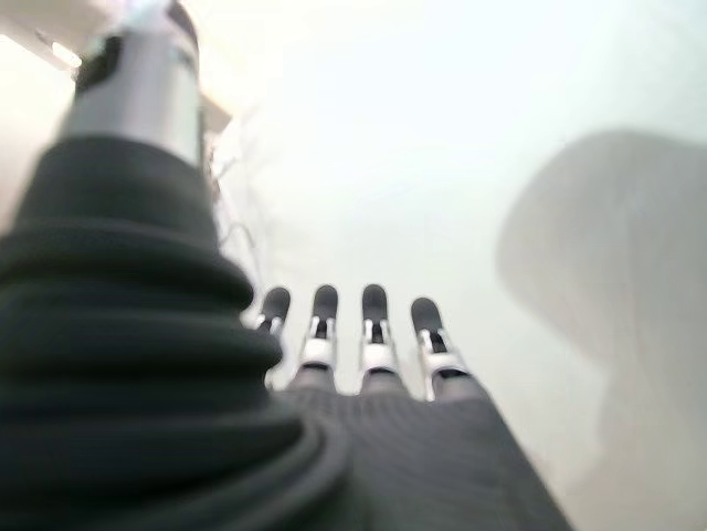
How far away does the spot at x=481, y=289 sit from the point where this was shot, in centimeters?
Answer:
33.9 cm
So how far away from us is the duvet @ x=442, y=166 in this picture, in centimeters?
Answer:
37.9 cm
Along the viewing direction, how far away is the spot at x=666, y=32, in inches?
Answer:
10.8 in
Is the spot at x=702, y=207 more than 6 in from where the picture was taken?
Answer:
yes
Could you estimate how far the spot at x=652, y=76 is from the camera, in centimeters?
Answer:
27.4 cm
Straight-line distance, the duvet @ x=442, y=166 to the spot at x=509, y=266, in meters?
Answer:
0.126 m
